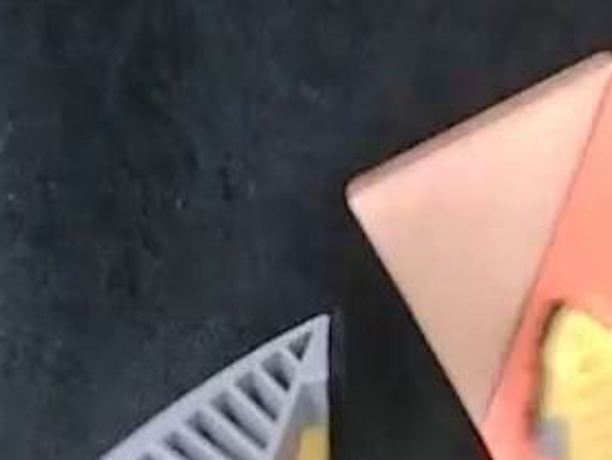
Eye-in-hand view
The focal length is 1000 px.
* **the spot at pixel (292, 138) depth from viewpoint:** 134 mm
* **farthest of the spot at pixel (292, 370) and the spot at pixel (210, 343):** The spot at pixel (210, 343)
* **camera-to-spot at pixel (389, 222) distance:** 131 mm
* **the spot at pixel (398, 396) z distance from camera:** 141 mm
* **the spot at pixel (195, 332)–the spot at pixel (487, 286) distance:** 42 mm
* **distance from camera to the spot at pixel (487, 286):** 131 mm
